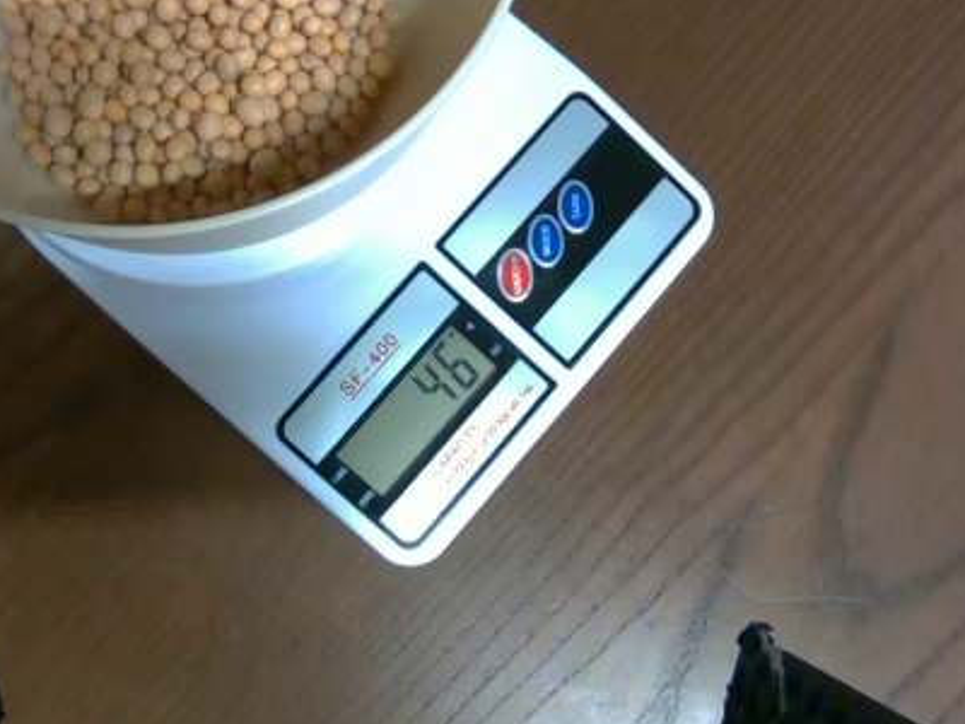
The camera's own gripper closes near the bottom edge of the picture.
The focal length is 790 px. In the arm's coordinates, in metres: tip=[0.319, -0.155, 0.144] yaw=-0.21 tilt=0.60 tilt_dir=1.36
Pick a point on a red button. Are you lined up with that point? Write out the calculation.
Red button: pixel (517, 273)
Spot straight below the gripper: (363, 588)
Error right in the image ≈ 0.047 m
Error up in the image ≈ 0.097 m
Image right, in the arm's axes = (cos(yaw), sin(yaw)) = (cos(-0.21), sin(-0.21)) = (0.978, -0.208)
Image up, in the arm's axes = (-sin(yaw), cos(yaw)) = (0.208, 0.978)
Move = error right × image right + error up × image up = 0.047 × (0.978, -0.208) + 0.097 × (0.208, 0.978) = (0.066, 0.085) m
Target = tip + move = (0.319, -0.155) + (0.066, 0.085) = (0.385, -0.070) m
Distance to move = √(0.066² + 0.085²) = 0.108 m
Lined up (within 0.02 m)? 0.108 ≥ 0.02, so no
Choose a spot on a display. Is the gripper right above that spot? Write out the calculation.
Display: pixel (428, 389)
Spot straight below the gripper: (363, 588)
Error right in the image ≈ 0.020 m
Error up in the image ≈ 0.060 m
Image right, in the arm's axes = (cos(yaw), sin(yaw)) = (cos(-0.21), sin(-0.21)) = (0.978, -0.208)
Image up, in the arm's axes = (-sin(yaw), cos(yaw)) = (0.208, 0.978)
Move = error right × image right + error up × image up = 0.020 × (0.978, -0.208) + 0.060 × (0.208, 0.978) = (0.032, 0.055) m
Target = tip + move = (0.319, -0.155) + (0.032, 0.055) = (0.351, -0.100) m
Distance to move = √(0.032² + 0.055²) = 0.064 m
Lined up (within 0.02 m)? 0.064 ≥ 0.02, so no
